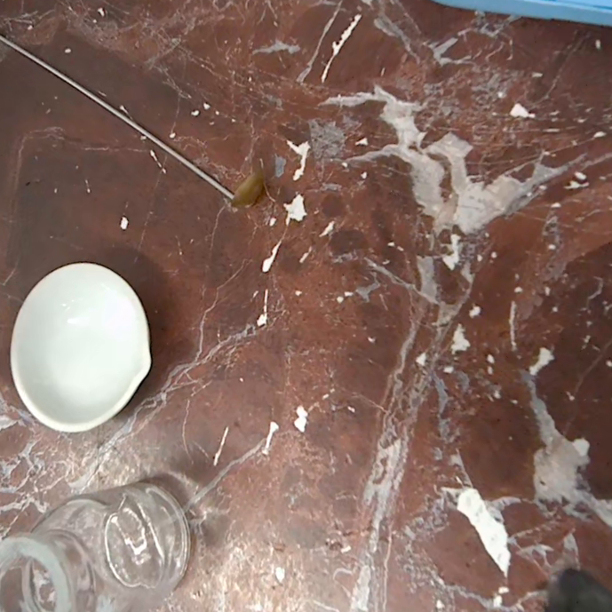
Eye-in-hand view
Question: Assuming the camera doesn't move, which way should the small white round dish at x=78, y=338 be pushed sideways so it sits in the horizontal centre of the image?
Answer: right

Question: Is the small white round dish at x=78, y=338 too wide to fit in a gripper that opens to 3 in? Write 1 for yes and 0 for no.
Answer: 0

